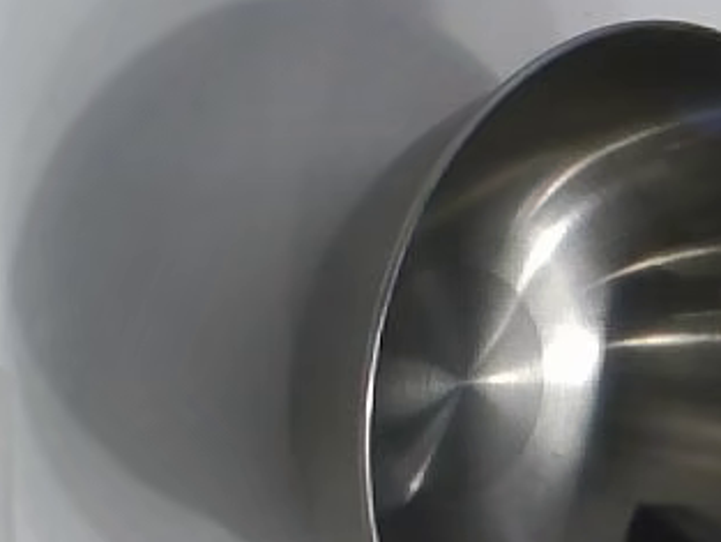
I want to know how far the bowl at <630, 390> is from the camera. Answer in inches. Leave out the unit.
16.0
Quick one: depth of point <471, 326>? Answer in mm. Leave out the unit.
395
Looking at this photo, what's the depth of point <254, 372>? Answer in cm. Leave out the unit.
38.0
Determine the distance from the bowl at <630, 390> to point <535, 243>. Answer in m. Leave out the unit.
0.060
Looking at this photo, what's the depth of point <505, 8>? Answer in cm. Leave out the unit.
43.8
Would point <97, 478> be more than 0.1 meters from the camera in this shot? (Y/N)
Y
